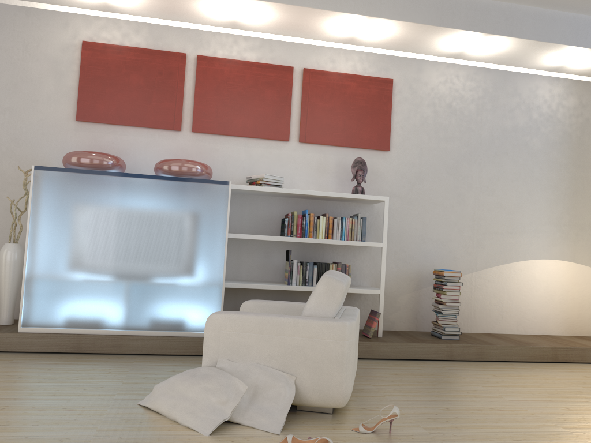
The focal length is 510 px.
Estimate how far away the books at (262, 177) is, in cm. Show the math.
Edges: (246, 177), (283, 177)
Physical size ~ 37.5 cm
Size in pixels = 283 - 246 = 37 px
Distance = focal length * physical size / size in pixels = 510 * 37.5 / 37 = 516.9 cm
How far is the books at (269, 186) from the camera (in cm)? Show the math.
Edges: (255, 185), (282, 187)
Physical size ~ 26.7 cm
Size in pixels = sqrt((282 - 255)**2 + (187 - 185)**2) = 27 px
Distance = focal length * physical size / size in pixels = 510 * 26.7 / 27 = 504.3 cm
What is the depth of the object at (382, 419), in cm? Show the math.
Edges: (356, 432), (395, 405)
Physical size ~ 26.7 cm
Size in pixels = sqrt((395 - 356)**2 + (432 - 405)**2) = 47 px
Distance = focal length * physical size / size in pixels = 510 * 26.7 / 47 = 289.7 cm
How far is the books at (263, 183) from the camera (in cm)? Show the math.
Edges: (248, 183), (282, 184)
Physical size ~ 33.8 cm
Size in pixels = sqrt((282 - 248)**2 + (184 - 183)**2) = 34 px
Distance = focal length * physical size / size in pixels = 510 * 33.8 / 34 = 507.0 cm
